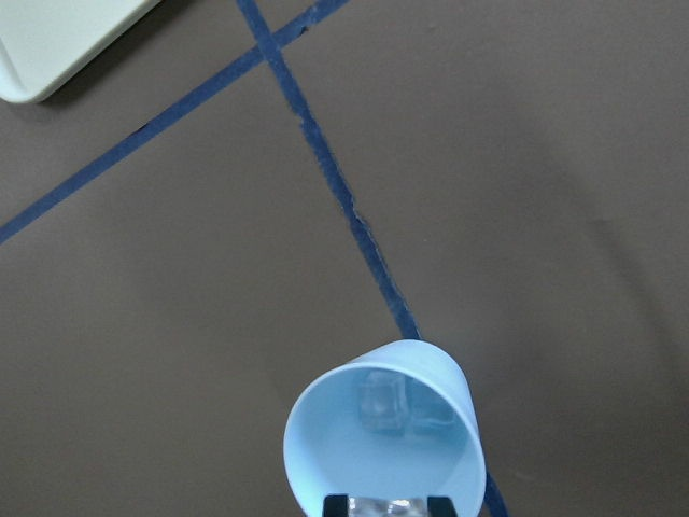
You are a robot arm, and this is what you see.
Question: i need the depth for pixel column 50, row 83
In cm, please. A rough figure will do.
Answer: 31 cm

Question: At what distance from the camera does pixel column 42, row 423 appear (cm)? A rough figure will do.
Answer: 34 cm

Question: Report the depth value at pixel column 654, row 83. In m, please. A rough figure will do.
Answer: 0.22 m

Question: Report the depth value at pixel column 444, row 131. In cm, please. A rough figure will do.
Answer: 25 cm

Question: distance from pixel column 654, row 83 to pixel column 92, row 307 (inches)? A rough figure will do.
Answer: 13 in

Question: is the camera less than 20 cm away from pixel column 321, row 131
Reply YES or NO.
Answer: NO

